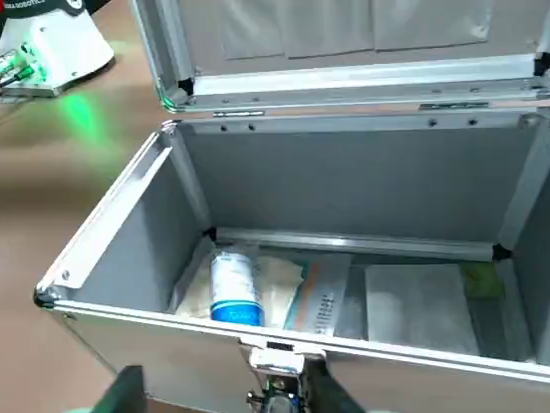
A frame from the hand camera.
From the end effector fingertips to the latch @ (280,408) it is 0.02 metres.
